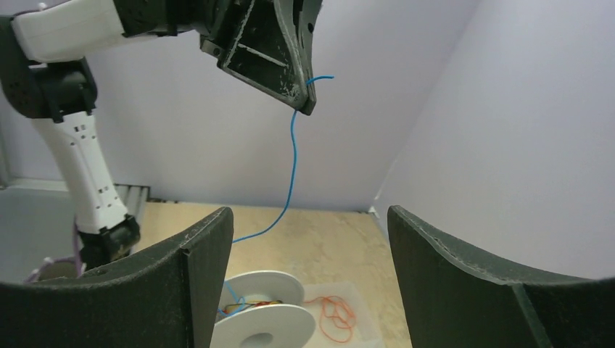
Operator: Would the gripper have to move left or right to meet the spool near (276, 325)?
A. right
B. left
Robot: B
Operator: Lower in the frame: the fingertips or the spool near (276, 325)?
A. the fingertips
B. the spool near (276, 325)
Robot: B
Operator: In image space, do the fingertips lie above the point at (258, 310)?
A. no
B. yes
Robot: B
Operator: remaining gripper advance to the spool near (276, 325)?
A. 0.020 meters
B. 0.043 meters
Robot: B
